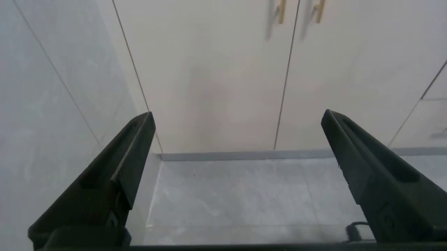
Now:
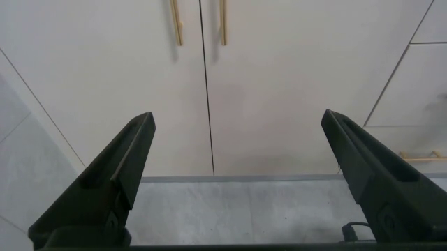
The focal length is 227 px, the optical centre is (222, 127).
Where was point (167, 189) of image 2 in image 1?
[225, 166]
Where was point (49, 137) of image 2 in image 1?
[140, 114]
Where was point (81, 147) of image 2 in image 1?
[164, 123]
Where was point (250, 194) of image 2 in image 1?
[301, 169]
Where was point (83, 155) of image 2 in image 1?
[163, 131]
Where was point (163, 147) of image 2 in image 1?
[236, 122]
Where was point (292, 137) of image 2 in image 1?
[350, 111]
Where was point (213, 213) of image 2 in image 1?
[271, 185]
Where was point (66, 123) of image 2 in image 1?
[158, 100]
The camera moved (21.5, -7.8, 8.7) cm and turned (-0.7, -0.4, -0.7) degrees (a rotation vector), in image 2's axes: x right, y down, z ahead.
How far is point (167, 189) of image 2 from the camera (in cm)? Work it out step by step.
Same point in image 1: (225, 166)
Lens distortion: small
With the camera's turn undone = (225, 166) rotated by (0.7, 0.4, 0.7) degrees = (226, 163)
Shift in x = 226 - 167 = 59 px
Pixels from centre = 226 - 222 = 4 px
Depth = (focal length × move right - pixels from centre × move ahead) / shift = (227 × 21.5 - 4 × 8.7) / 59 = (4880.5 - 34.8) / 59 = 4845.7 / 59 = 82.1 cm
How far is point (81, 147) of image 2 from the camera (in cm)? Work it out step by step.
Same point in image 1: (164, 123)
Lens distortion: small
With the camera's turn undone = (164, 123) rotated by (0.7, 0.4, 0.7) degrees = (166, 120)
Shift in x = 166 - 81 = 85 px
Pixels from centre = 166 - 222 = -56 px
Depth = (focal length × move right - pixels from centre × move ahead) / shift = (227 × 21.5 - (-56) × 8.7) / 85 = (4880.5 - (-487.2)) / 85 = 5367.7 / 85 = 63.1 cm
